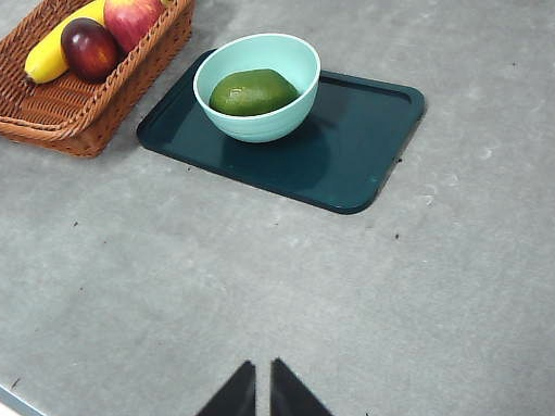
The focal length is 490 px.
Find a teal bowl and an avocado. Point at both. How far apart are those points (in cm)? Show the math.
Teal bowl: at (289, 54), depth ≈ 48.7 cm
Avocado: at (248, 92), depth ≈ 45.7 cm
Difference in the image plane ≈ 6.2 cm
Depth difference = 48.7 - 45.7 = 3.0 cm
Distance = sqrt(difference in the image plane^2 + depth difference^2) = sqrt(6.2^2 + 3.0^2) = 6.9 cm
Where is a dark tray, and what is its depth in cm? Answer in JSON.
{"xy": [332, 163], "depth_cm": 45.8}
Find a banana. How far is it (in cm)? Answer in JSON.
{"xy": [46, 62], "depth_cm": 56.1}
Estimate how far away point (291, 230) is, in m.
0.429
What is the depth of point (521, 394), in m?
0.325
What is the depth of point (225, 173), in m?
0.474
